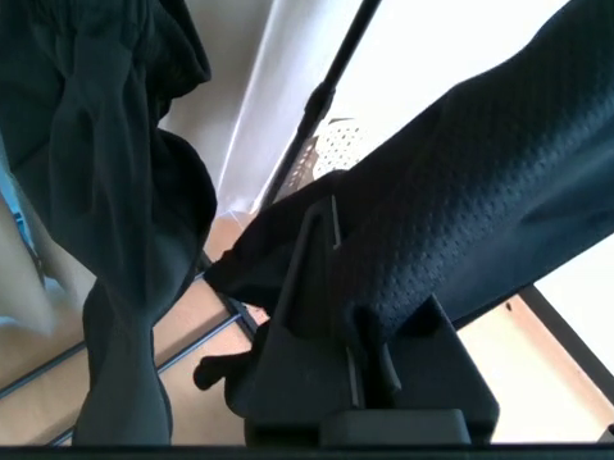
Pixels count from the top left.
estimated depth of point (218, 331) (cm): 120.2
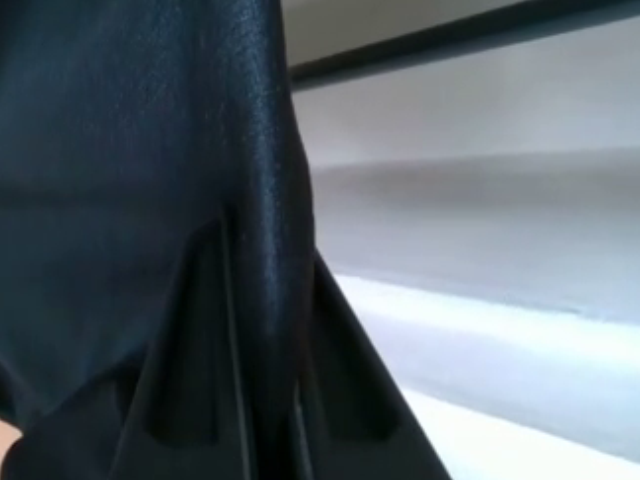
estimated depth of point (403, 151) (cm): 72.7
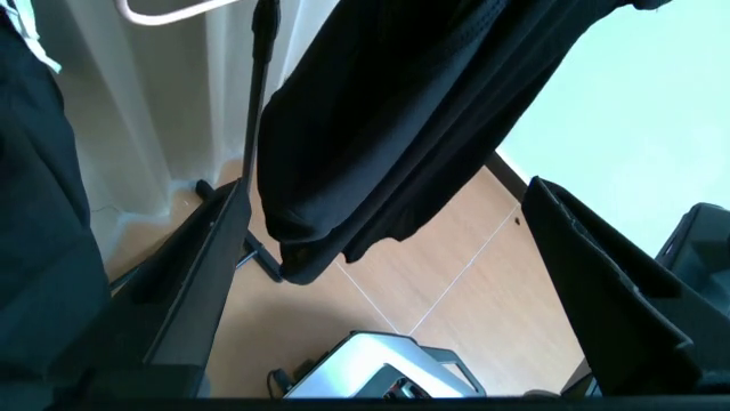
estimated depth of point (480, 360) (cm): 124.7
